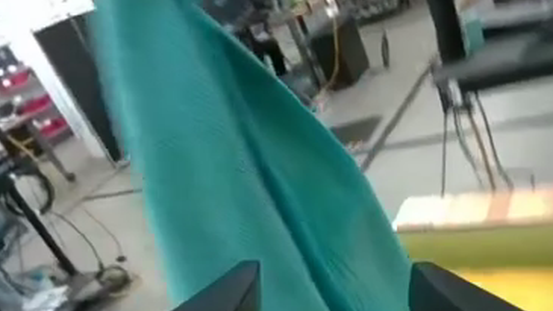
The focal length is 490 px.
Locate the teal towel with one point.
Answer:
(256, 207)

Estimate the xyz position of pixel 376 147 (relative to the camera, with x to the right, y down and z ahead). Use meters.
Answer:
(0.683, -0.047, 3.340)

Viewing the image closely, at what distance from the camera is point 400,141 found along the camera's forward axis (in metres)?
3.25

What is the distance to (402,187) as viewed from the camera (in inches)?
107.69

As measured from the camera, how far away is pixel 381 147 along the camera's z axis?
3.30m

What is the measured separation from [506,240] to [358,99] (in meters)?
3.83

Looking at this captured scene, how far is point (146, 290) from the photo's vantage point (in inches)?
115.24

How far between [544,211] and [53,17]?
458.1cm

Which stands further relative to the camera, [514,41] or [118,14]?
[514,41]

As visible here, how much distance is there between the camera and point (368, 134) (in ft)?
11.84

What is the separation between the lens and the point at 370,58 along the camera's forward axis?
497.1cm

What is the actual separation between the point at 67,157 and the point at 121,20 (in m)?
5.33

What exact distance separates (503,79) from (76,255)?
3492mm

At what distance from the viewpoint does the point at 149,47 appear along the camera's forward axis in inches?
5.89

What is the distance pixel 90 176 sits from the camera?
5124mm

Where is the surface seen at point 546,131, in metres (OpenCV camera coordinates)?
(1.431, -0.128, 2.562)

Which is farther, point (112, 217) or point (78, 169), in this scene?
point (78, 169)

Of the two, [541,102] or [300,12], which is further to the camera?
[300,12]
